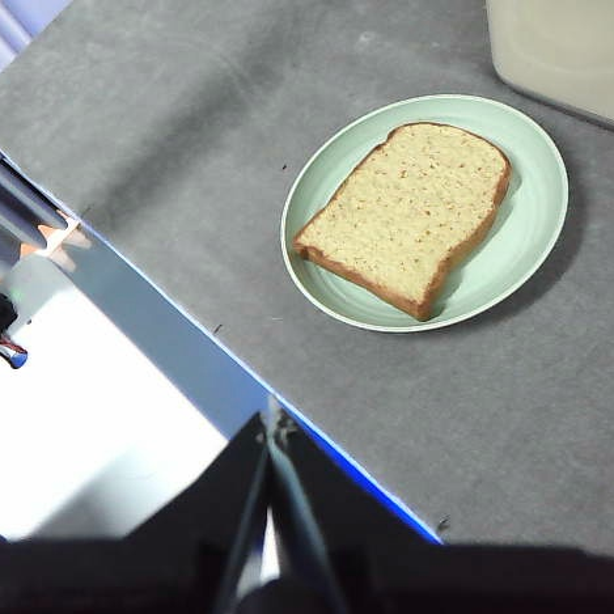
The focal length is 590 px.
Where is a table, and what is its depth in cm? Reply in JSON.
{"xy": [169, 145], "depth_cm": 58.6}
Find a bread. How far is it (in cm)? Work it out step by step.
Location: (410, 212)
Opposite edges: (356, 284), (464, 130)
Apparent span = sqrt((464 - 356)^2 + (284 - 130)^2) = 188 px
True span: about 14.1 cm
Depth = focal length * true span / apparent span = 590 * 14.1 / 188 = 44.2 cm
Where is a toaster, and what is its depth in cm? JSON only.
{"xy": [589, 51], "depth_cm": 36.3}
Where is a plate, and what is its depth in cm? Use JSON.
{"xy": [525, 249], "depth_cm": 39.3}
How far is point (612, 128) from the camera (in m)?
0.409
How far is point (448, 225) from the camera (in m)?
0.404
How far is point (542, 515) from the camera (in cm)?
32.9
